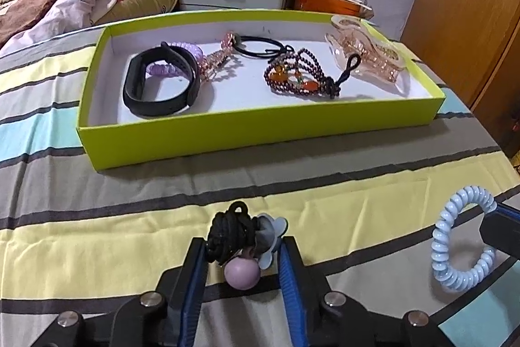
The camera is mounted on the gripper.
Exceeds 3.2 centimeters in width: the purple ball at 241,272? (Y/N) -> N
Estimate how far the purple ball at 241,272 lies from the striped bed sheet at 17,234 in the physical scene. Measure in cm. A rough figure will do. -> 13
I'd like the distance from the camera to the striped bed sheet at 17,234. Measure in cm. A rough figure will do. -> 12
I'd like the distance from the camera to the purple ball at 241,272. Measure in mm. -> 109
